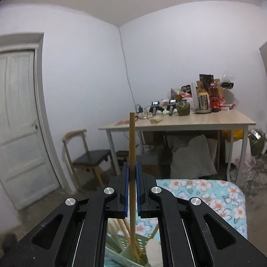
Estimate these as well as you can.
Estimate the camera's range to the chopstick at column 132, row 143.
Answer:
0.12 m.
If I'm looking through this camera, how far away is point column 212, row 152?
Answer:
1.12 m.
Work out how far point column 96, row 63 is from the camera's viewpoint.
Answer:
1.63 m.
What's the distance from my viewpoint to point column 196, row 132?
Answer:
1.44 m.
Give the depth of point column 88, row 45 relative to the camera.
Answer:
1.47 m.
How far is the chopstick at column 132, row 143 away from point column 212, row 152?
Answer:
1.31 m.
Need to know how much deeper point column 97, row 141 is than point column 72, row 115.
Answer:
0.31 m.
